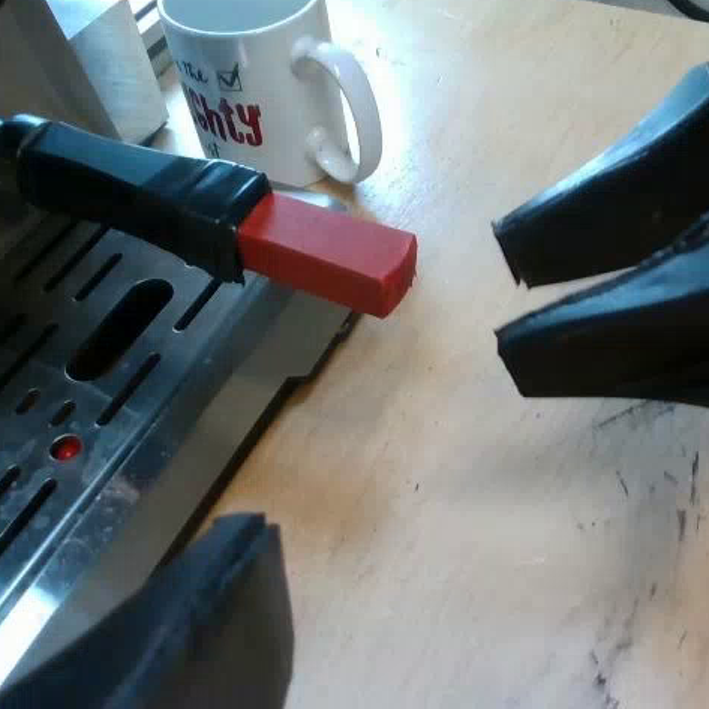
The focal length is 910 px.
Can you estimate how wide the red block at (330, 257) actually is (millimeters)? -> about 24mm
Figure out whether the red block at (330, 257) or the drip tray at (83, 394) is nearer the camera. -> the red block
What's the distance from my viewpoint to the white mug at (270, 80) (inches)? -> about 17.6in
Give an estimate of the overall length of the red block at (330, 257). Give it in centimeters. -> about 4.9cm
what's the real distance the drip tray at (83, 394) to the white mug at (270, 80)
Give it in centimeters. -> about 19.1cm
